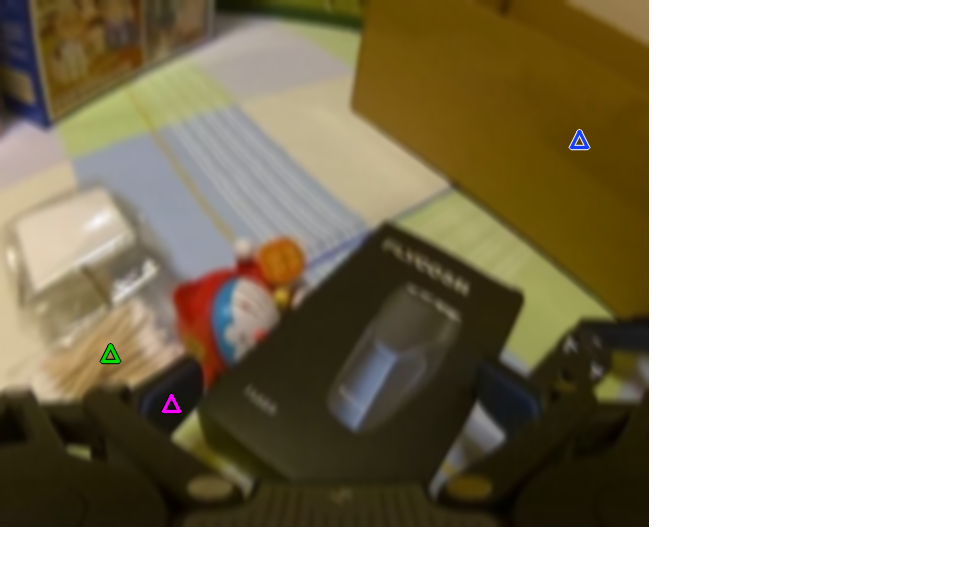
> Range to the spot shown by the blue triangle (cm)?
I'd say 21.0cm.
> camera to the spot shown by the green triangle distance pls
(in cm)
It's 17.0cm away.
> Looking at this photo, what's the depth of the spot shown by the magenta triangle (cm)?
It's roughly 11.8cm from the lens.
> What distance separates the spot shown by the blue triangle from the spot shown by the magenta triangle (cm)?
Close to 23.3cm.
